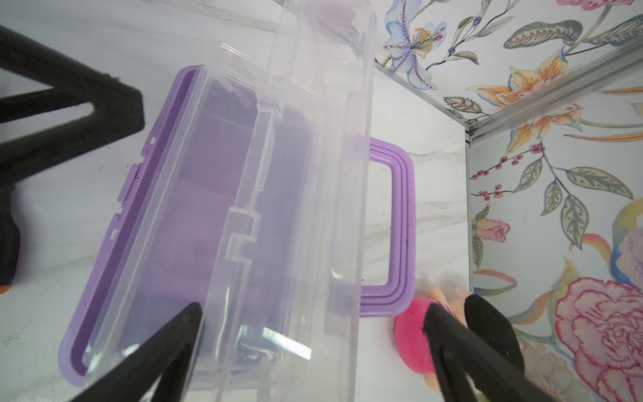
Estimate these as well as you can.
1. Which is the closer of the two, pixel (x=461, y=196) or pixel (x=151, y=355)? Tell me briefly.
Between pixel (x=151, y=355) and pixel (x=461, y=196), the nearer to the camera turns out to be pixel (x=151, y=355).
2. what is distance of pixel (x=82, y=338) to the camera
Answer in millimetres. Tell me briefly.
Seen from the camera, pixel (x=82, y=338) lies at a depth of 158 millimeters.
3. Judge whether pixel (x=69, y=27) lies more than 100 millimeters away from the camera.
yes
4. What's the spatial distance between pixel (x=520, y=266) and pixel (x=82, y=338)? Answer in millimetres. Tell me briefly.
Pixel (x=520, y=266) and pixel (x=82, y=338) are 631 millimeters apart.
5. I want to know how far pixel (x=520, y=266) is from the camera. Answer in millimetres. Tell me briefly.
Pixel (x=520, y=266) has a depth from the camera of 435 millimeters.
